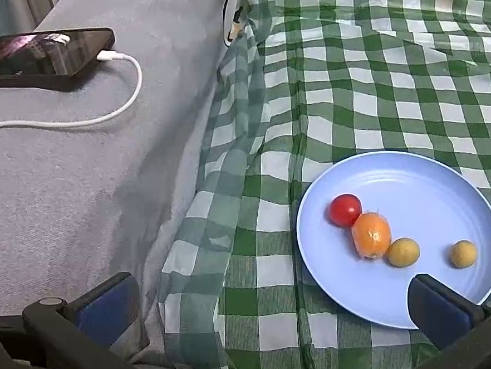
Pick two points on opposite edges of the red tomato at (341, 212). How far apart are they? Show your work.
Real size ≈ 3.3 cm
Edges: (334, 224), (354, 195)
Size in pixels = √((354 − 334)² + (224 − 195)²) = 35 px
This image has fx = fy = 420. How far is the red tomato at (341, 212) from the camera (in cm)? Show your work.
Distance from the camera = focal length × real size ÷ size in pixels = 420 × 3.3 ÷ 35 = 39.6 cm
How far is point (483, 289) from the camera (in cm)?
31.8
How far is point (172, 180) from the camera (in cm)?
39.9
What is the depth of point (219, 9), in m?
0.537
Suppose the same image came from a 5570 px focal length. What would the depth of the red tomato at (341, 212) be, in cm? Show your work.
Distance from the camera = focal length × real size ÷ size in pixels = 5570 × 3.3 ÷ 35 = 525.2 cm
